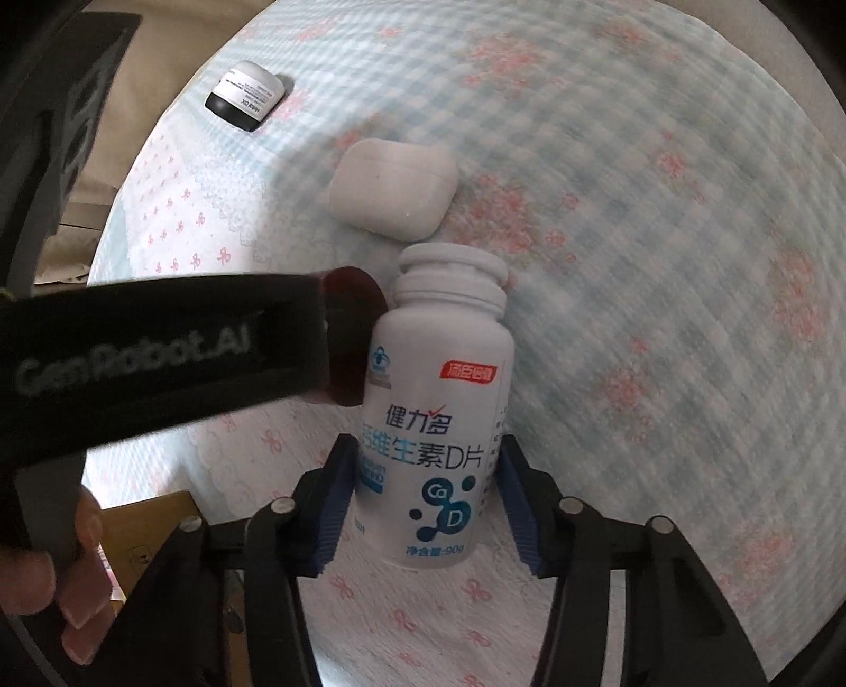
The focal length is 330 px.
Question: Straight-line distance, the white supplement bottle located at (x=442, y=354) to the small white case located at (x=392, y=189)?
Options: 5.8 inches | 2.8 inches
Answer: 2.8 inches

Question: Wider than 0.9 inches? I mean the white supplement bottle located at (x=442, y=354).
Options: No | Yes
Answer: Yes

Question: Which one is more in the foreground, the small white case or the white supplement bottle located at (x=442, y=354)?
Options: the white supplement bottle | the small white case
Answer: the white supplement bottle

